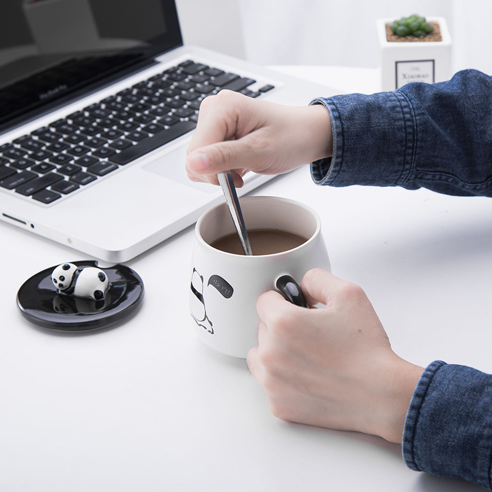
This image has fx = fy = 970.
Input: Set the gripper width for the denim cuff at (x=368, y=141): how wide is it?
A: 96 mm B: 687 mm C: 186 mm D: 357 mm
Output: A
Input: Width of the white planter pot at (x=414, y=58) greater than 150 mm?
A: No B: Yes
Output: A
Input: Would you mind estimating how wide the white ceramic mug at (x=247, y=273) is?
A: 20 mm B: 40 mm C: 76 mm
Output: C
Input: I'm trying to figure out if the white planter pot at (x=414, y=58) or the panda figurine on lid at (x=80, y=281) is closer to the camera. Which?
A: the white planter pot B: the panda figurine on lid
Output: B
